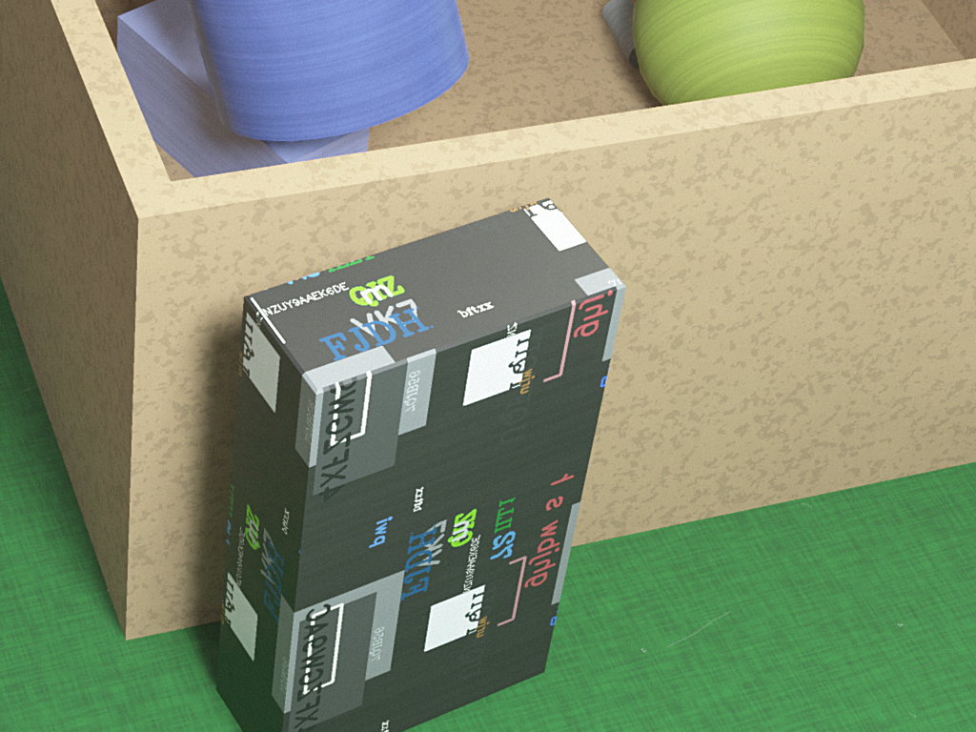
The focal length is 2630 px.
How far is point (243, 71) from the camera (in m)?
0.843
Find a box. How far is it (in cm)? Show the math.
Pixel: (411, 474)
Opposite edges: (232, 453), (585, 478)
Span in pixels = √((585 − 232)² + (478 − 453)²) = 354 px
True span ≈ 10.0 cm
Depth = focal length × true span / span in pixels = 2630 × 10.0 / 354 = 74.3 cm
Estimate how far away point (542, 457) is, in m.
0.713
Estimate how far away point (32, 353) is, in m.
0.852
